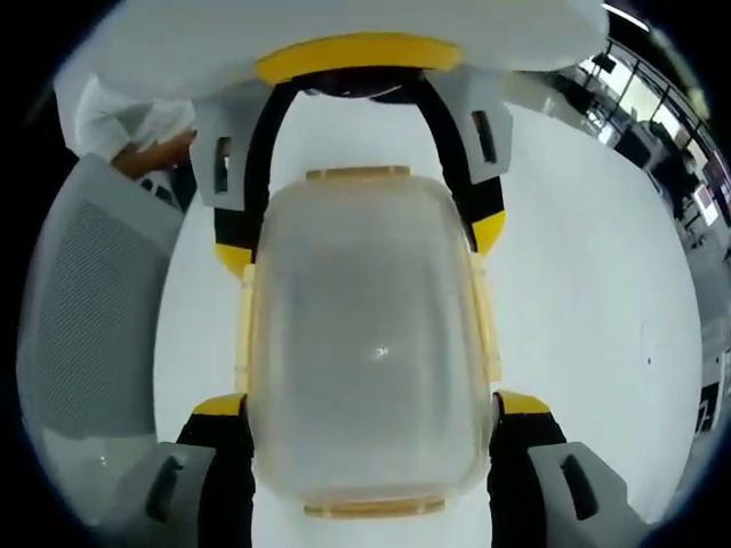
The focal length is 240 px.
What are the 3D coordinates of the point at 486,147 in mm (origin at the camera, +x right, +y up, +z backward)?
(48, 56, -81)

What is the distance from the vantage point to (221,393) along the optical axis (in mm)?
153

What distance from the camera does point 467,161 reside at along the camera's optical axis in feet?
0.270

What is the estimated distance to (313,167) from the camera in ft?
0.762

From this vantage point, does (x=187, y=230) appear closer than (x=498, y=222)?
No

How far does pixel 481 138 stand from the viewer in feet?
0.258

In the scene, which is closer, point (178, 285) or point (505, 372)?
point (505, 372)

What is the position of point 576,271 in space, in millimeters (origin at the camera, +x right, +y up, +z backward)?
(220, 12, -188)

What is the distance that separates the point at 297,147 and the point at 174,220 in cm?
17.2

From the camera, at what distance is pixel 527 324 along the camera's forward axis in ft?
0.559

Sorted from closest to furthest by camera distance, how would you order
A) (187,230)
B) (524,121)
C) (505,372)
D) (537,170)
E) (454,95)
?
1. (454,95)
2. (505,372)
3. (187,230)
4. (537,170)
5. (524,121)

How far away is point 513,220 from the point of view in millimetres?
208

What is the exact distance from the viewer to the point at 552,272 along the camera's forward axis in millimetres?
187

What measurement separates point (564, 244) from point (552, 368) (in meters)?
0.135

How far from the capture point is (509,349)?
0.163 metres

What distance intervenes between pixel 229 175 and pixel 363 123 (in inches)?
10.02

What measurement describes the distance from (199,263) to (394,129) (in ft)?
0.884
